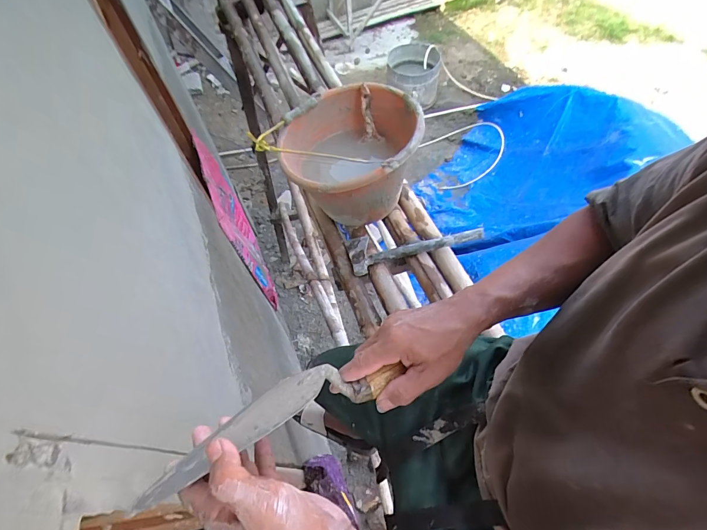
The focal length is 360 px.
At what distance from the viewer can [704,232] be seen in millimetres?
206

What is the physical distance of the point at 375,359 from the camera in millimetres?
318

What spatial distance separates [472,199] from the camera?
278.3 centimetres

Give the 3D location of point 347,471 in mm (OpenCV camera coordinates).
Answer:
(-37, 1158, 1988)

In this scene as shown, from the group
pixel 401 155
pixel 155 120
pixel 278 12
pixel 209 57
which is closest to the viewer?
pixel 401 155

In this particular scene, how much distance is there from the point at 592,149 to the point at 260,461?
8.257 feet

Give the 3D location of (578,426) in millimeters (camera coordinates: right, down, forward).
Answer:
(177, 128, 279)

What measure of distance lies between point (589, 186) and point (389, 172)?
191.6 cm

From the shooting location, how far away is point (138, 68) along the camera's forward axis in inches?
46.91

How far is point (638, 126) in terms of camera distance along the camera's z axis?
204.2cm

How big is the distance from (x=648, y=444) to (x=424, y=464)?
339 millimetres

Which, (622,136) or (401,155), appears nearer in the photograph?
(401,155)

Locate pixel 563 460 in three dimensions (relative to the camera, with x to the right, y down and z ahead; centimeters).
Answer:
(16.9, 15.8, 28.5)

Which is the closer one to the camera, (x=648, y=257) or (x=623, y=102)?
(x=648, y=257)

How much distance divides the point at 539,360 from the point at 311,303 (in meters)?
2.111

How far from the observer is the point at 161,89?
50.77 inches

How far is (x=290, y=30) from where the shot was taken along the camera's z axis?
1252 millimetres

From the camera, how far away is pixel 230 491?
214mm

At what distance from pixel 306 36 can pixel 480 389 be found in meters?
1.220

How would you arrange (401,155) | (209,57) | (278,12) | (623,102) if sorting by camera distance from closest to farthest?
(401,155), (278,12), (209,57), (623,102)

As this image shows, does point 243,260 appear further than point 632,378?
Yes

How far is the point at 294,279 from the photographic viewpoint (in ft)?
8.270

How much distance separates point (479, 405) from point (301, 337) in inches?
75.43
